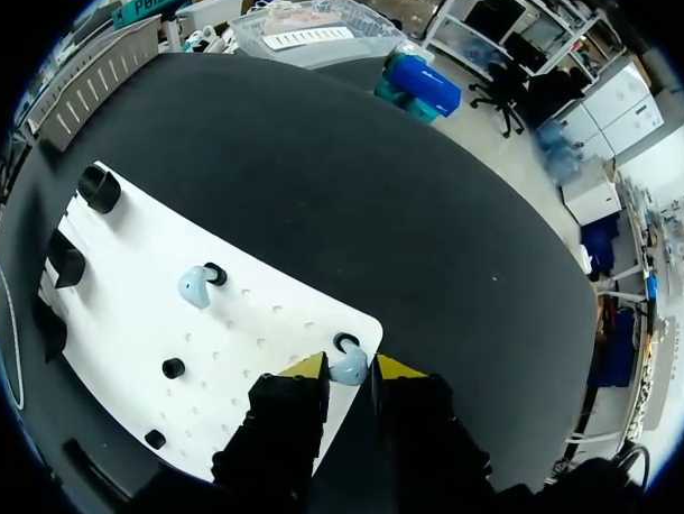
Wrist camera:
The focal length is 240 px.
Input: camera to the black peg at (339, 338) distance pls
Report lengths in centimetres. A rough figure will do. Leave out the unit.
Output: 12
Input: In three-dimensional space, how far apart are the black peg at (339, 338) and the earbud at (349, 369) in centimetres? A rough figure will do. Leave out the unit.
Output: 3
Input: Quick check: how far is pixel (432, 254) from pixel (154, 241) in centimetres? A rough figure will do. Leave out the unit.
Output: 19
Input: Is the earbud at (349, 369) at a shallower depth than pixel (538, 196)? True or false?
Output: True
